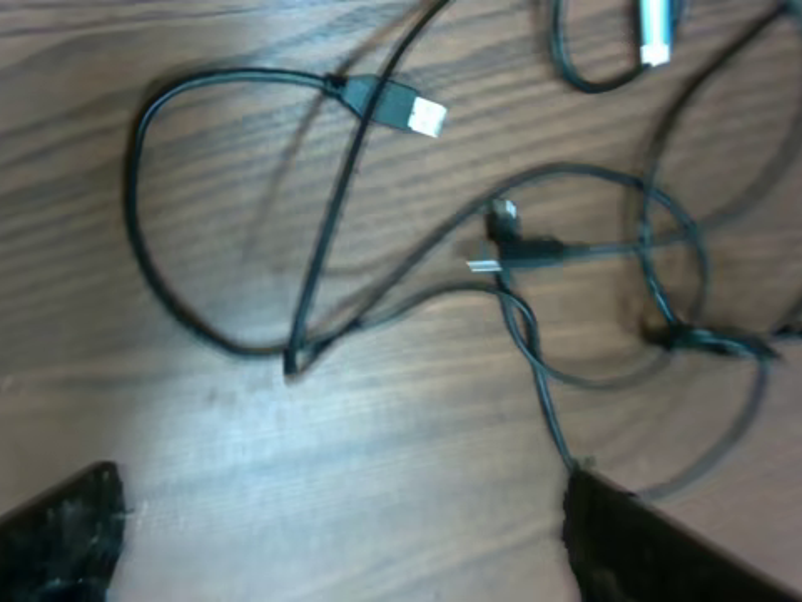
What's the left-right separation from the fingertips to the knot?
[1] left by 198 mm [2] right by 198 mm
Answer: 2
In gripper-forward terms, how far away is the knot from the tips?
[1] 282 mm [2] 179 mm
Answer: 2
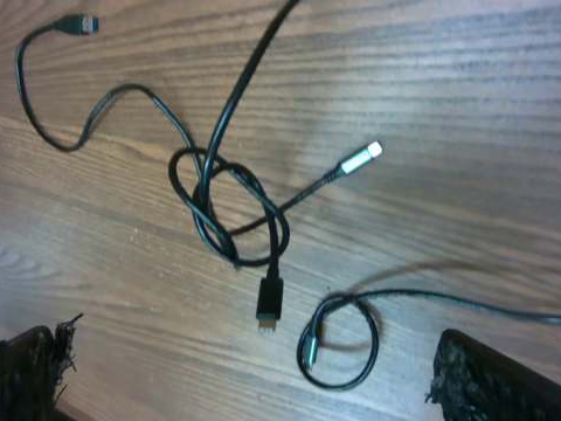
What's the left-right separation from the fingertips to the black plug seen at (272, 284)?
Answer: Right by 10 mm
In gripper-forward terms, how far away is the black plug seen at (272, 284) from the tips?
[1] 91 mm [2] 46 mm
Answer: 1
